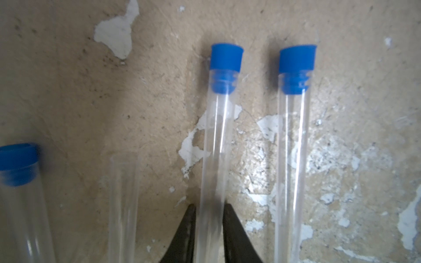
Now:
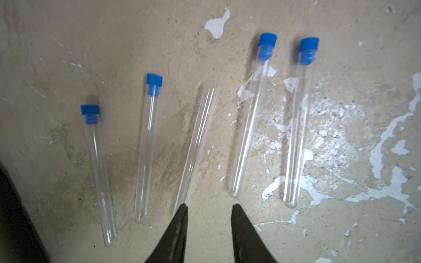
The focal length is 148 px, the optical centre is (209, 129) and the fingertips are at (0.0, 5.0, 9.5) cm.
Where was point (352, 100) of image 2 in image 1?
[372, 142]
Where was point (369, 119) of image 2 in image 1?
[399, 169]
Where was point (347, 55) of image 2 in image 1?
[365, 67]
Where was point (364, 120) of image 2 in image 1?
[391, 171]
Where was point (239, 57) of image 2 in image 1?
[172, 89]
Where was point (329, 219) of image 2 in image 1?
out of view
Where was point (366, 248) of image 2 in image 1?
out of view
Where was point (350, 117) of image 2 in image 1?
[370, 169]
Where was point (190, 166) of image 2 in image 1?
out of view
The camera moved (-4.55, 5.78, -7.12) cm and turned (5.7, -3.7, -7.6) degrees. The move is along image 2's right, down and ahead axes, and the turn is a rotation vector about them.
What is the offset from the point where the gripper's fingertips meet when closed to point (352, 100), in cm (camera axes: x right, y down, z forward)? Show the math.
Match in image 1: (372, 142)
Lens distortion: small
Without the rotation = (372, 142) rotated by (-5.7, 3.7, 7.6) degrees = (394, 183)
Disparity in y = 183 - 100 = 83 px
Pixels from centre = 183 - 129 = 54 px
Depth = (focal length * move down - pixels from centre * move ahead) / disparity = (148 * 5.78 - 54 * (-7.12)) / 83 = (855.44 - (-384.48)) / 83 = 1239.92 / 83 = 14.9 cm
Right of the camera = (x - centre x) * depth / focal length = (352 - 209) * 14.9 / 148 = 14.4 cm
Down from the camera = (y - centre y) * depth / focal length = (100 - 129) * 14.9 / 148 = -2.9 cm
Offset = (right, down, depth) - fingertips = (14.4, -2.9, 14.9) - (0.0, 5.0, 9.5) = (14.4, -7.9, 5.4) cm
Would the fingertips close on that exact spot? no
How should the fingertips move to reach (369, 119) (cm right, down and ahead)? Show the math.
Match in image 1: (399, 169)
Lens distortion: small
Without the rotation = (399, 169) rotated by (-5.7, 3.7, 7.6) degrees = (427, 219)
Disparity in y = 219 - 119 = 100 px
Pixels from centre = 219 - 129 = 90 px
Depth = (focal length * move down - pixels from centre * move ahead) / disparity = (148 * 5.78 - 90 * (-7.12)) / 100 = (855.44 - (-640.8)) / 100 = 1496.24 / 100 = 15.0 cm
Right of the camera = (x - centre x) * depth / focal length = (369 - 209) * 15.0 / 148 = 16.2 cm
Down from the camera = (y - centre y) * depth / focal length = (119 - 129) * 15.0 / 148 = -1.0 cm
Offset = (right, down, depth) - fingertips = (16.2, -1.0, 15.0) - (0.0, 5.0, 9.5) = (16.2, -6.0, 5.5) cm
Would the fingertips close on that exact spot? no
